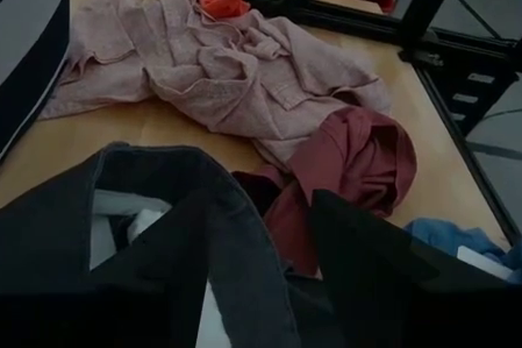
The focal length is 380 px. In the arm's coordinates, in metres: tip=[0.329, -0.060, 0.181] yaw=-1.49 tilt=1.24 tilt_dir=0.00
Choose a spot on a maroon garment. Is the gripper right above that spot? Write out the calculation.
Maroon garment: at (356, 160)
Spot straight below the gripper: (208, 336)
Error right in the image ~ 0.134 m
Error up in the image ~ 0.180 m
Image right, in the arm's axes = (cos(yaw), sin(yaw)) = (cos(-1.49), sin(-1.49)) = (0.081, -0.997)
Image up, in the arm's axes = (-sin(yaw), cos(yaw)) = (0.997, 0.081)
Move = error right * image right + error up * image up = 0.134 * (0.081, -0.997) + 0.180 * (0.997, 0.081) = (0.190, -0.119) m
Goal = tip + move = (0.329, -0.060) + (0.190, -0.119) = (0.519, -0.179) m
Length of the move = sqrt(0.190**2 + (-0.119)**2) = 0.224 m
Lined up (within 0.02 m)? 0.224 >= 0.02, so no
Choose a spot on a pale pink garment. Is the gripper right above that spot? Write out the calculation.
Pale pink garment: at (244, 72)
Spot straight below the gripper: (208, 336)
Error right in the image ~ 0.027 m
Error up in the image ~ 0.262 m
Image right, in the arm's axes = (cos(yaw), sin(yaw)) = (cos(-1.49), sin(-1.49)) = (0.081, -0.997)
Image up, in the arm's axes = (-sin(yaw), cos(yaw)) = (0.997, 0.081)
Move = error right * image right + error up * image up = 0.027 * (0.081, -0.997) + 0.262 * (0.997, 0.081) = (0.263, -0.006) m
Goal = tip + move = (0.329, -0.060) + (0.263, -0.006) = (0.592, -0.066) m
Length of the move = sqrt(0.263**2 + (-0.006)**2) = 0.263 m
Lined up (within 0.02 m)? 0.263 >= 0.02, so no
